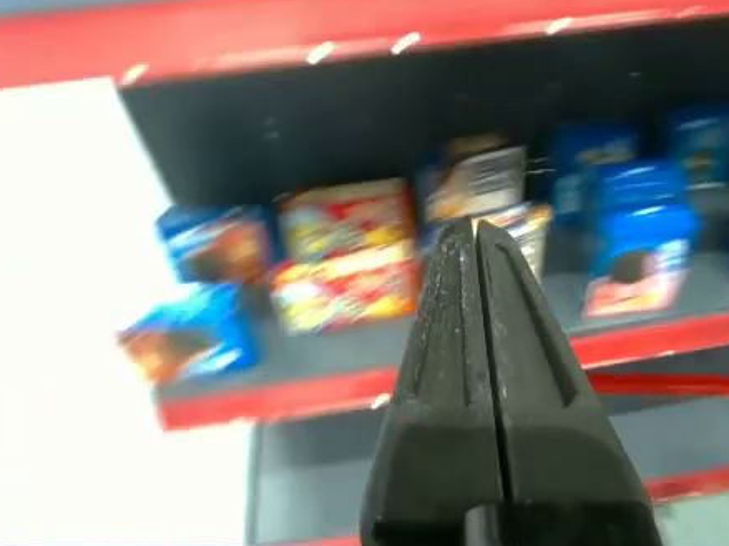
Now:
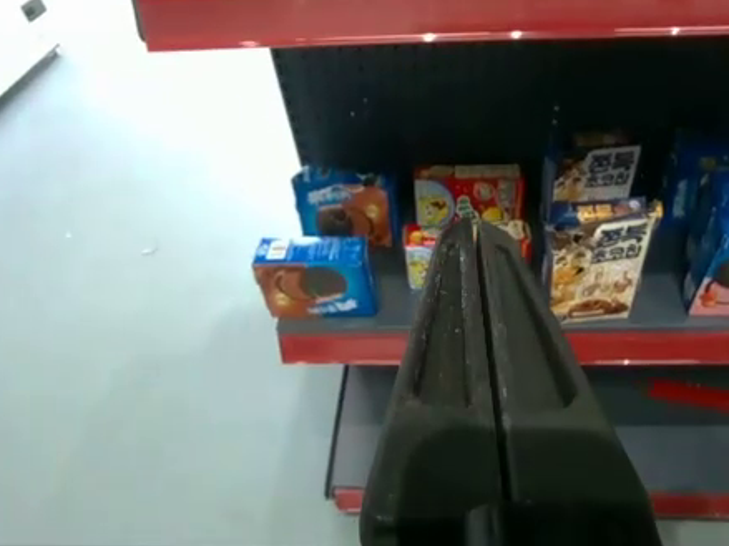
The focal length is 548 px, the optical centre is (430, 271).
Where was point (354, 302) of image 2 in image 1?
[234, 353]
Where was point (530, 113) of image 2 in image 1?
[406, 123]
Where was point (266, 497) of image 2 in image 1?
out of view
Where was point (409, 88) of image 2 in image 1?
[272, 110]
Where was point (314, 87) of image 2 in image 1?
[166, 118]
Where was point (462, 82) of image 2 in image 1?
[328, 97]
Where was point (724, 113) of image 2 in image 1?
[601, 103]
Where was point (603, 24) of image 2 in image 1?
[436, 28]
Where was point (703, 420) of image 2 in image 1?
[626, 408]
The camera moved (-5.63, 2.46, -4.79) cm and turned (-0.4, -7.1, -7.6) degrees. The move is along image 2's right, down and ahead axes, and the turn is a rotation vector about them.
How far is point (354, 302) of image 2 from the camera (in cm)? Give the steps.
In image 1: (234, 353)
Lens distortion: small
Corrected for the turn = (234, 353) rotated by (0.4, 7.1, 7.6) degrees = (299, 325)
Disparity in x = 299 - 354 = -55 px
Pixels from centre = 299 - 430 = -131 px
Depth = (focal length * move right - pixels from centre * move ahead) / disparity = (548 * (-5.63) - (-131) * (-4.79)) / (-55) = (-3085.24 - 627.49) / (-55) = -3712.73 / (-55) = 67.5 cm
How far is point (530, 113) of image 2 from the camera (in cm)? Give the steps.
In image 1: (406, 123)
Lens distortion: small
Corrected for the turn = (406, 123) rotated by (0.4, 7.1, 7.6) degrees = (494, 121)
Disparity in x = 494 - 530 = -36 px
Pixels from centre = 494 - 430 = 64 px
Depth = (focal length * move right - pixels from centre * move ahead) / disparity = (548 * (-5.63) - 64 * (-4.79)) / (-36) = (-3085.24 - (-306.56)) / (-36) = -2778.68 / (-36) = 77.2 cm
